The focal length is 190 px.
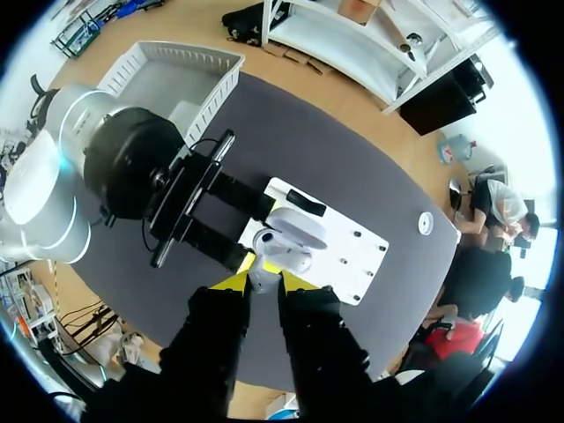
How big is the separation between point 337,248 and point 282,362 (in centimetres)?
31.1

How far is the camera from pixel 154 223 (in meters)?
0.125

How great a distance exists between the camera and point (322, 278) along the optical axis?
1.100 feet

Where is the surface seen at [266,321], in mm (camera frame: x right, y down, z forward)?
(-9, 236, 327)

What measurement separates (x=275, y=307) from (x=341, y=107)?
1.333m

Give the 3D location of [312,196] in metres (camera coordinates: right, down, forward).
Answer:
(0.077, -0.018, 0.343)

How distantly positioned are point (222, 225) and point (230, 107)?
0.770 ft

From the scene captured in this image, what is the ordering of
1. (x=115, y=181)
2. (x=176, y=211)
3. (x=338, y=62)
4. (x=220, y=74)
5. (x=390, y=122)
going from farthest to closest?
(x=390, y=122) → (x=338, y=62) → (x=220, y=74) → (x=176, y=211) → (x=115, y=181)

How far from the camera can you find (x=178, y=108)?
32.5 cm

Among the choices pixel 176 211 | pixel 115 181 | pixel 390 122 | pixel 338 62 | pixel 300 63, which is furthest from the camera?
pixel 390 122

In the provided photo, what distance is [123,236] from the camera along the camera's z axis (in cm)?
29.9

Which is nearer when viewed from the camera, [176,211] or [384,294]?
[176,211]

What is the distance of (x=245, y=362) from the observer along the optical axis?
320 millimetres

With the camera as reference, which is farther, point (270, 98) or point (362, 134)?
point (362, 134)

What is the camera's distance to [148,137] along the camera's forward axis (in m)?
0.080

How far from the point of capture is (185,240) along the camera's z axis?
0.137 m

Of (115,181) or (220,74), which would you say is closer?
(115,181)

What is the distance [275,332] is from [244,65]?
1.548 m

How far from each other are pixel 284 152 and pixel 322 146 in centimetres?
8.1

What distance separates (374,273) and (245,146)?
38.0 centimetres

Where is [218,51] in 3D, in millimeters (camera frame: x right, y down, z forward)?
(-102, -302, 261)

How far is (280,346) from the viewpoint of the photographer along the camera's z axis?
32.9cm

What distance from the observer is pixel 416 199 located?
37.5cm
